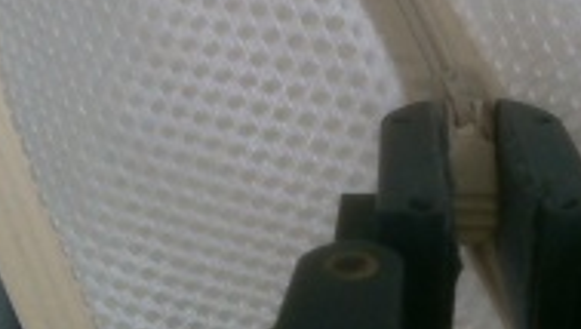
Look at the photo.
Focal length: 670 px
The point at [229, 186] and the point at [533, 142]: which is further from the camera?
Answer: the point at [229, 186]
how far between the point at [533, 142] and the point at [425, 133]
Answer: 14 millimetres
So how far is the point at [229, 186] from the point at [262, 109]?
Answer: 21 millimetres
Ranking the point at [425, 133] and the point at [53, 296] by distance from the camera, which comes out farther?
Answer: the point at [53, 296]
